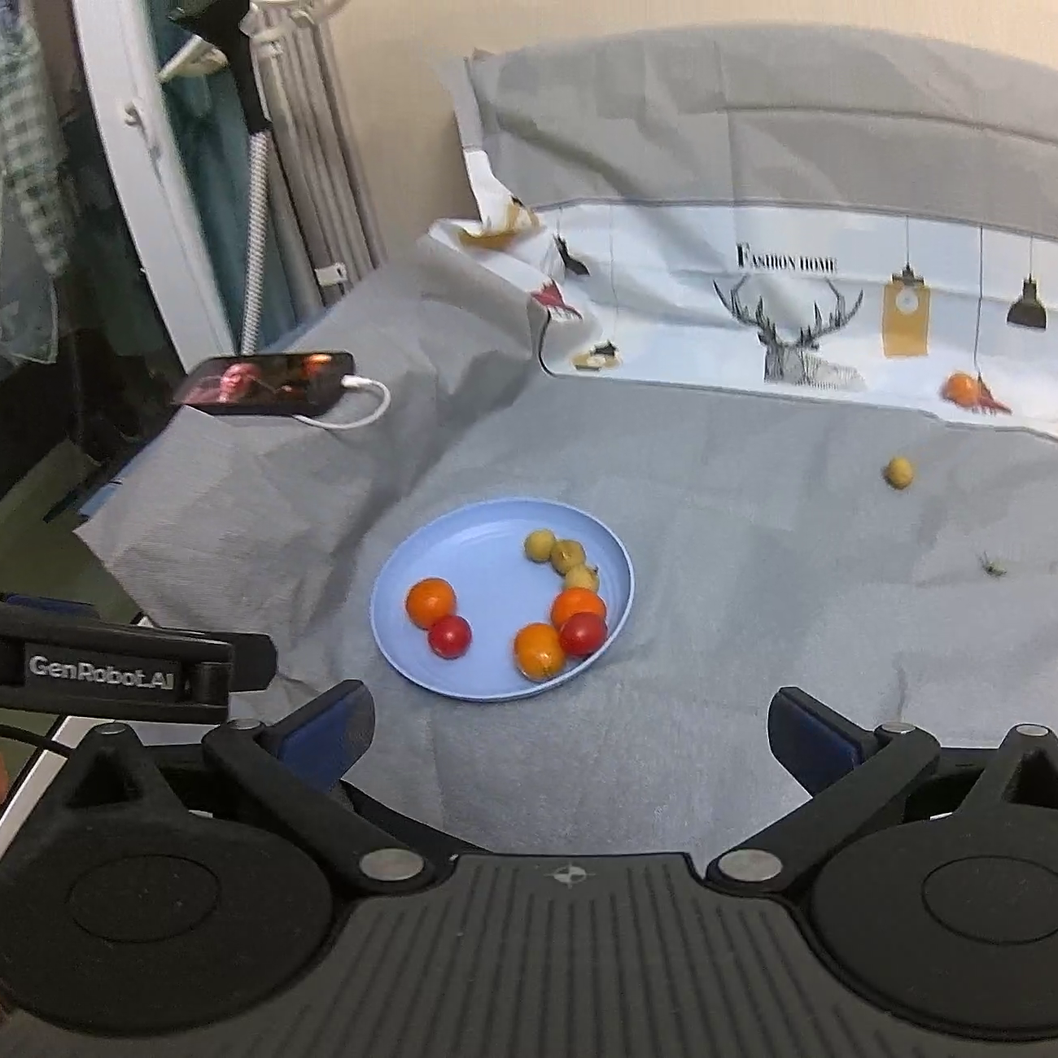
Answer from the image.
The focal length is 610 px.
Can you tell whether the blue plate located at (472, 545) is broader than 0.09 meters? Yep
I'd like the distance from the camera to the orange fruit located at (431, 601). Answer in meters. 0.433
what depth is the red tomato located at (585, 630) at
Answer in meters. 0.392
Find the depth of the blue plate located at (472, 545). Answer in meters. 0.500
